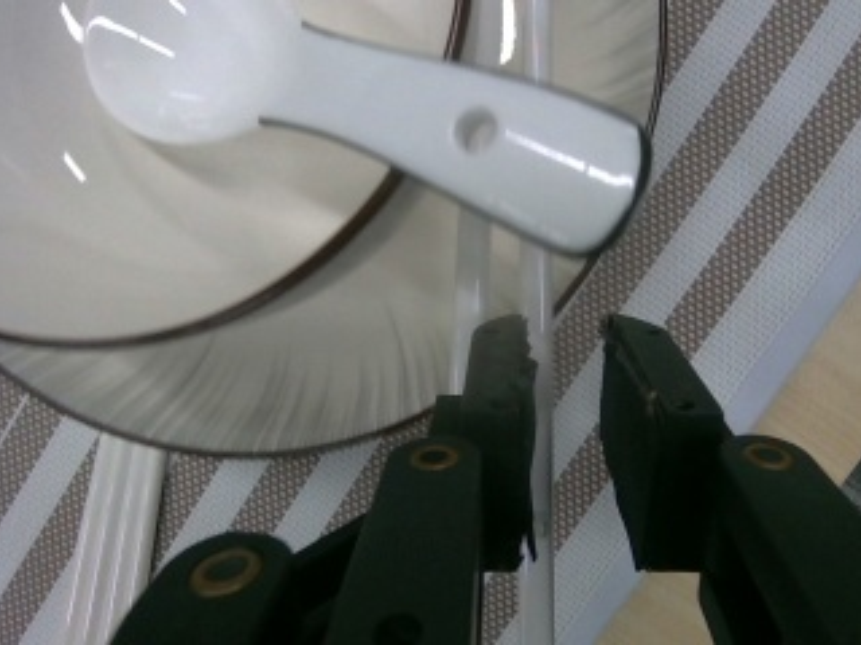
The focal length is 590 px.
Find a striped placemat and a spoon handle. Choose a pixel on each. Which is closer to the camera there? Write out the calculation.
Striped placemat: pixel (827, 95), depth ≈ 15.1 cm
Spoon handle: pixel (526, 151), depth ≈ 7.1 cm
Depths: 7.1 < 15.1
Closer to the camera: spoon handle
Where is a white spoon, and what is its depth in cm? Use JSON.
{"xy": [208, 68], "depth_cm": 11.9}
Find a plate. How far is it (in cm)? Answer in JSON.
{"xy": [324, 369], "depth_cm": 14.4}
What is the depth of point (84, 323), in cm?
9.3
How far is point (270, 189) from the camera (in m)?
0.14
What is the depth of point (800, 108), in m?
0.15
